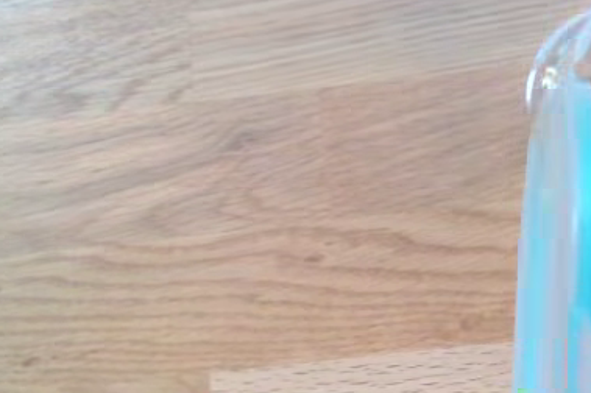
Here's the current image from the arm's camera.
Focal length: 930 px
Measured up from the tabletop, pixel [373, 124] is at 0.0 cm.
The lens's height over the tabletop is 35.5 cm.
